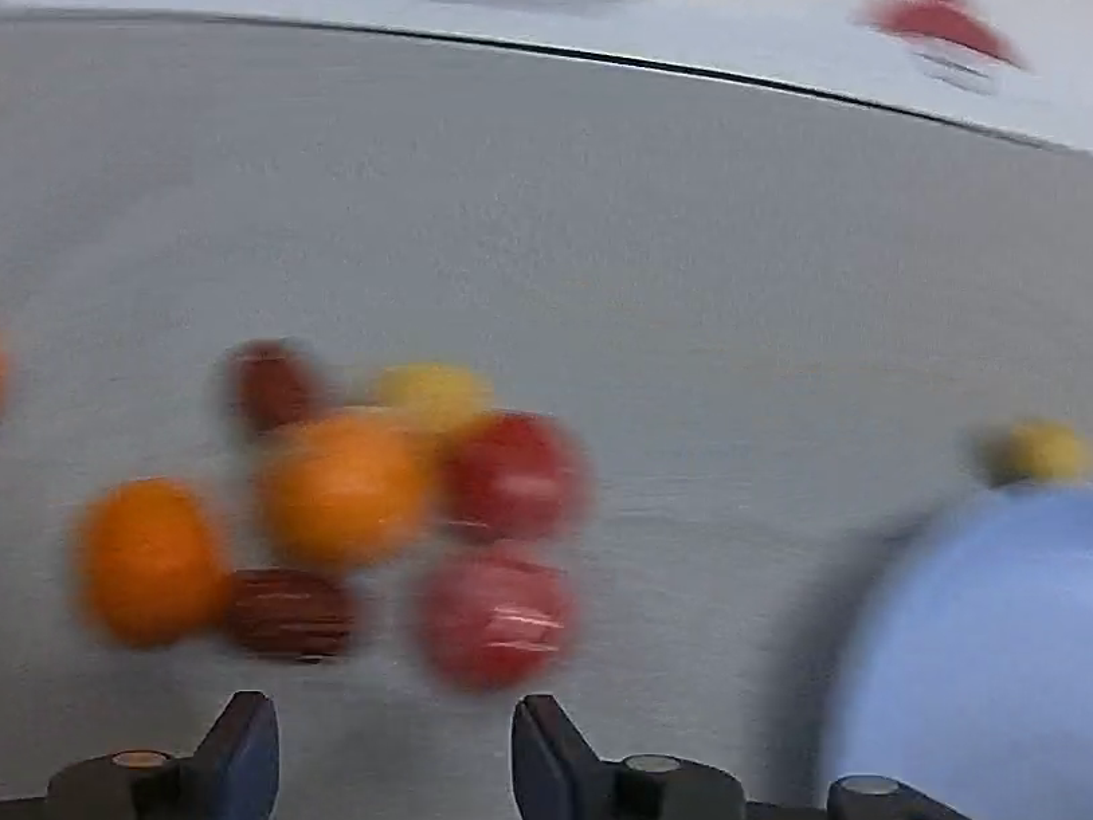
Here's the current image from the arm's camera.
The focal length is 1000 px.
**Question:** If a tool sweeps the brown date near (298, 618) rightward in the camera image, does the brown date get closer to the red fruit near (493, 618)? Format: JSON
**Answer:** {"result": "yes"}

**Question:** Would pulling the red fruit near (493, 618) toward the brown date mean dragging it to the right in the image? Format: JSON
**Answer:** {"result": "no"}

